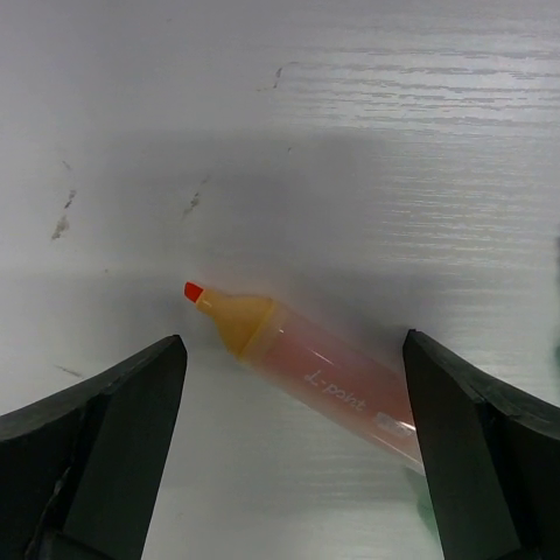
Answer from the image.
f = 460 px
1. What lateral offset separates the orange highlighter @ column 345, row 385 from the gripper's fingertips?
right: 17 mm
